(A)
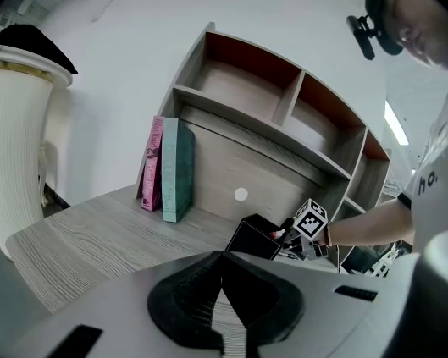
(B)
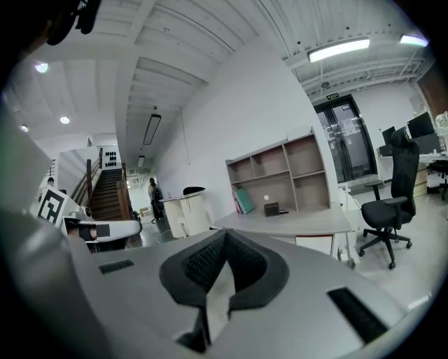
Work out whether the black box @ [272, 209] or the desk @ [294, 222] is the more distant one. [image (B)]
the black box
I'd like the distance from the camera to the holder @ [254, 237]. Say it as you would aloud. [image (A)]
twenty-one centimetres
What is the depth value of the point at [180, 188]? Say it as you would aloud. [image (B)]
two hundred thirty-two centimetres
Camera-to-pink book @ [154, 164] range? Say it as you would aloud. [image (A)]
twenty-eight centimetres
